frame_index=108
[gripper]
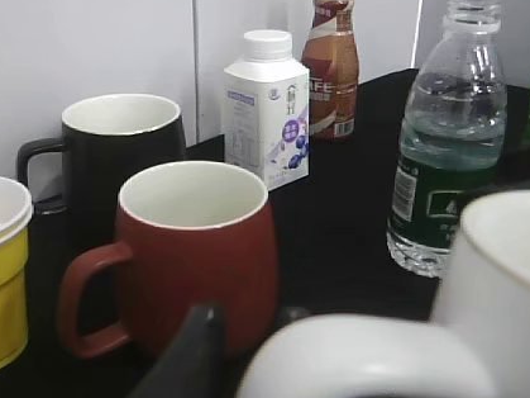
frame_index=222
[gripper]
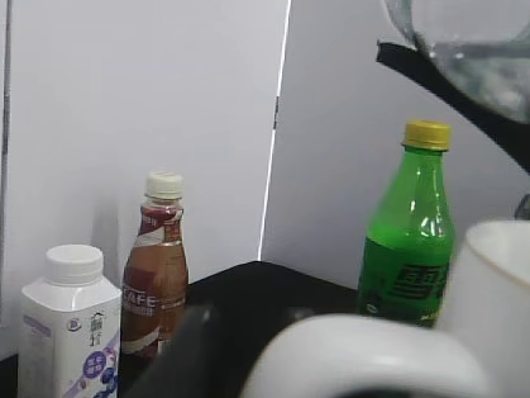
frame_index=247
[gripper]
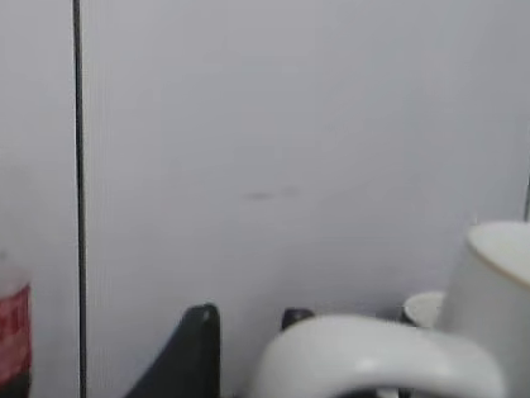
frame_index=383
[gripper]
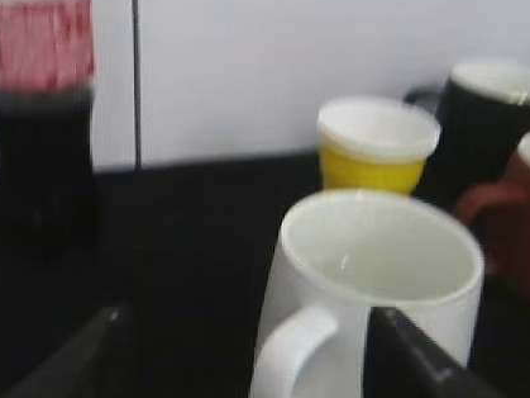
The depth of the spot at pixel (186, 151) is 50 cm.
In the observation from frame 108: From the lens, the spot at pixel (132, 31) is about 50 cm away.
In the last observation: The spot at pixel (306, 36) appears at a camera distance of 48 cm.
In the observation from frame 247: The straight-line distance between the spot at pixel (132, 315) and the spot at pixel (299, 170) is 19 cm.
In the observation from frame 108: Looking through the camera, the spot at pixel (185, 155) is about 43 cm away.
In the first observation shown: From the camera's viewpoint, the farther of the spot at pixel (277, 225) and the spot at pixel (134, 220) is the spot at pixel (277, 225).
